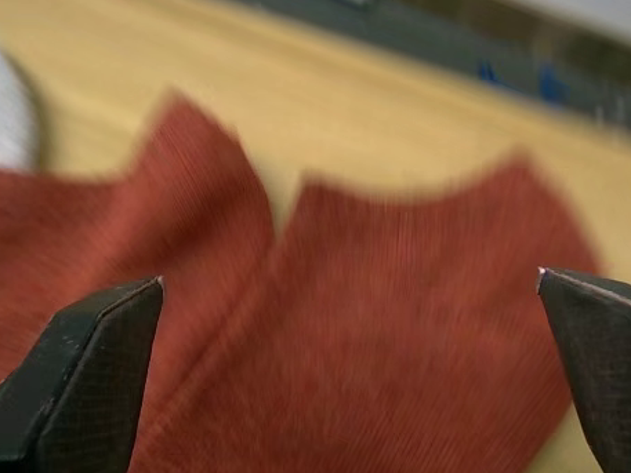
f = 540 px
> Which is the more faraway one, the spot at (256, 458) or the spot at (220, 65)?
the spot at (220, 65)
> Which is the more faraway one, the spot at (127, 436) or the spot at (307, 243)?
the spot at (307, 243)
> At what distance from the camera does the spot at (236, 178) appear? I need it in centimetres.
approx. 16.9 cm
> Camera distance of the spot at (42, 101)? I need it in centimetres.
approx. 19.1 cm
